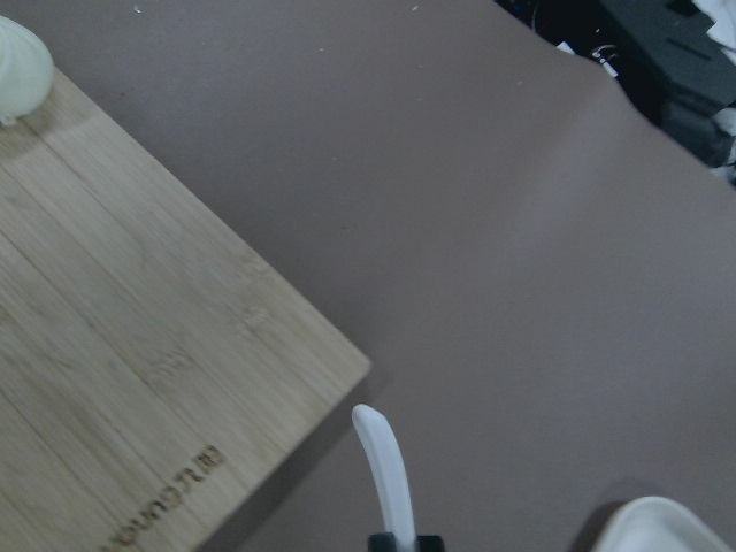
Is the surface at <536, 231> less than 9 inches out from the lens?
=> nope
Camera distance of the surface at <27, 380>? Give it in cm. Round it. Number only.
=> 25
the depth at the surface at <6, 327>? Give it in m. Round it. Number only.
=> 0.25
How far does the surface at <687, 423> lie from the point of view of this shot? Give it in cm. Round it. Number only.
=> 37
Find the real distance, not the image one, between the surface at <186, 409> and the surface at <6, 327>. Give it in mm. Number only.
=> 93
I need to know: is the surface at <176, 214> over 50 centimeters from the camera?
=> nope
